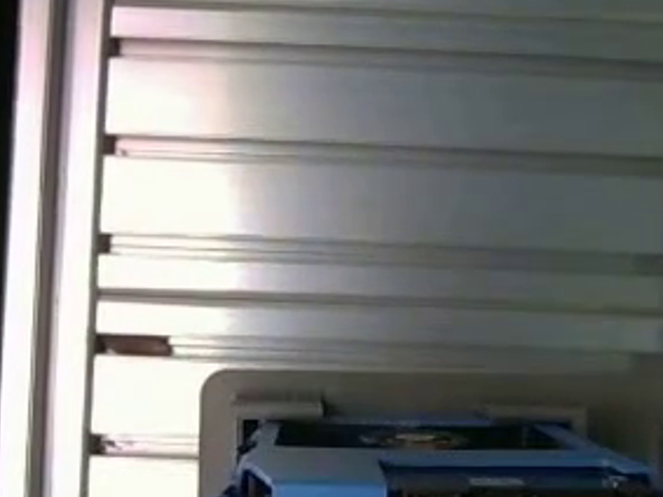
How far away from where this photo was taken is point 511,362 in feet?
1.21

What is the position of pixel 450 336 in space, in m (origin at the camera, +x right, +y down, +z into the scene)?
(0.048, 0.035, 0.370)

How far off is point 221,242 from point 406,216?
7.5 cm

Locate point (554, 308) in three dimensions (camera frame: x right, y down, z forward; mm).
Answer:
(89, 24, 371)

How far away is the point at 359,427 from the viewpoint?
1.066 ft

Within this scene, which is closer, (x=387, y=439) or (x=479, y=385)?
(x=387, y=439)

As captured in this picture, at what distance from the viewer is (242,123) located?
1.225 ft

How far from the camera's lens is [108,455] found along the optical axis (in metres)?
0.36

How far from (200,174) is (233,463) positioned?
114 mm

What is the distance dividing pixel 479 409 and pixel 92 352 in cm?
15.4

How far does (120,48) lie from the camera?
37.9 centimetres

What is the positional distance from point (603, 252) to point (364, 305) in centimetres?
9.9

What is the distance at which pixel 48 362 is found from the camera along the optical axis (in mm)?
371

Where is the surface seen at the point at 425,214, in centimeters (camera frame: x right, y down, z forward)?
(3.8, -1.4, 37.2)

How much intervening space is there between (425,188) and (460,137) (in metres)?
0.03

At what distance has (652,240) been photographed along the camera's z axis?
373 mm

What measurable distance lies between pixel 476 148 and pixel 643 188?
70mm

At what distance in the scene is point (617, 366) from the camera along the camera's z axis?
0.37 metres

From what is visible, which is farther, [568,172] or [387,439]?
[568,172]

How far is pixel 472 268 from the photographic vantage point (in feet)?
1.22

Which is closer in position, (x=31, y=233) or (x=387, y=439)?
(x=387, y=439)
